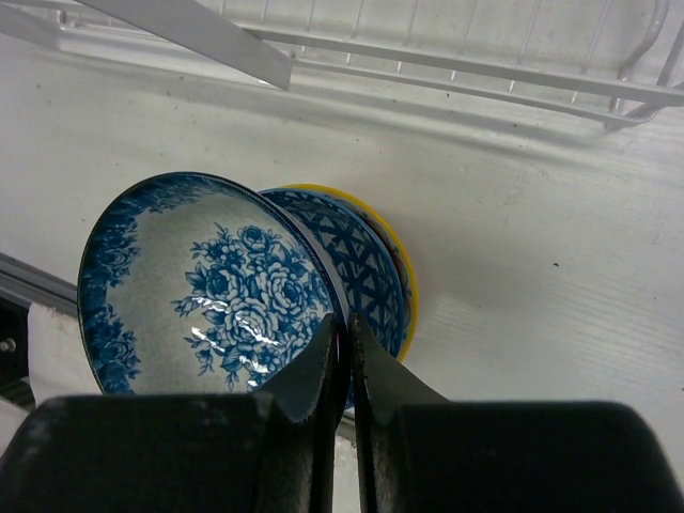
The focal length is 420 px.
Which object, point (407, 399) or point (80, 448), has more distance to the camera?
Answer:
point (407, 399)
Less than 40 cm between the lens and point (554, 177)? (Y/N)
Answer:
Y
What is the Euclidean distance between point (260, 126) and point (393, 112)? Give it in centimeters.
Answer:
9.0
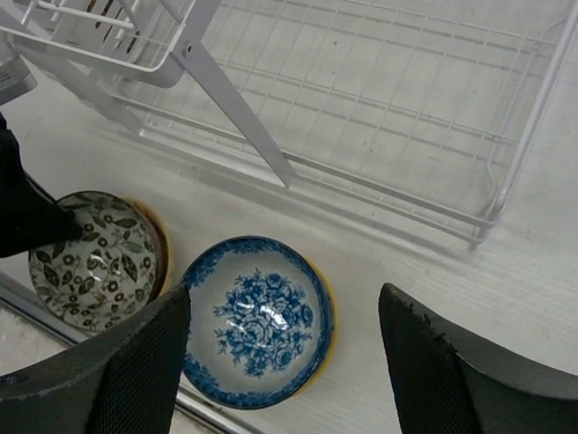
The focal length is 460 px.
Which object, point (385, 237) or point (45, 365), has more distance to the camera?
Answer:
point (385, 237)
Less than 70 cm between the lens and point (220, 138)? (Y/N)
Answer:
Y
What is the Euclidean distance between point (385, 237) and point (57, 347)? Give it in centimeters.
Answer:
33.3
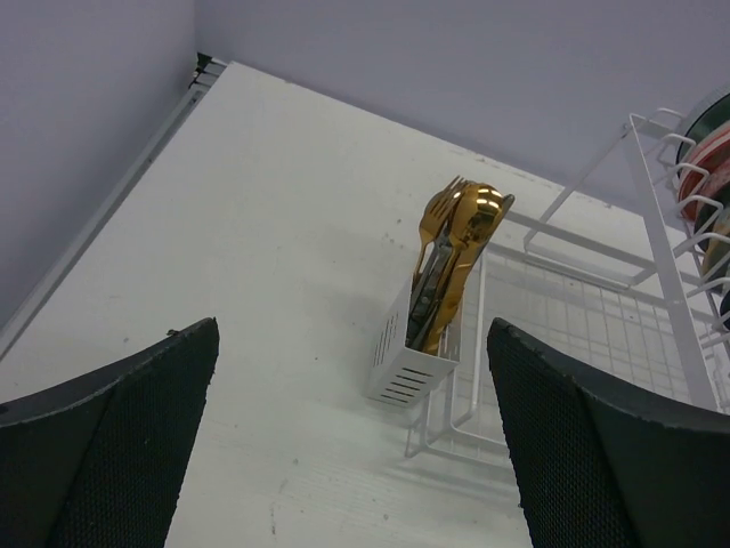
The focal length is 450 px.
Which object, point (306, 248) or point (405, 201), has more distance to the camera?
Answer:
point (405, 201)
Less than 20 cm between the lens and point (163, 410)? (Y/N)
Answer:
Y
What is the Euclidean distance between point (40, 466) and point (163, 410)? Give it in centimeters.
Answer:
4.0
